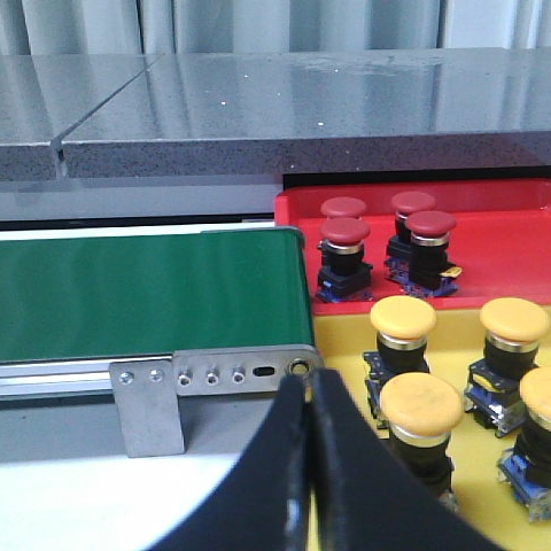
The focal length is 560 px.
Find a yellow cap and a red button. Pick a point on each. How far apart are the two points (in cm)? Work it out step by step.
Yellow cap: pixel (402, 316), depth: about 31.7 cm
Red button: pixel (338, 230), depth: about 41.7 cm
Difference in the image plane: about 6.2 cm
Depth difference = 41.7 - 31.7 = 10.0 cm
Distance = sqrt(difference in the image plane^2 + depth difference^2) = sqrt(6.2^2 + 10.0^2) = 11.8 cm
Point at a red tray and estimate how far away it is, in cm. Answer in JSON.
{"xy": [534, 240], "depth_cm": 56.5}
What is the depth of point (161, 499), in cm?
30.6
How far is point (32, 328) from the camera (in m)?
0.33
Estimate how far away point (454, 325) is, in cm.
40.6
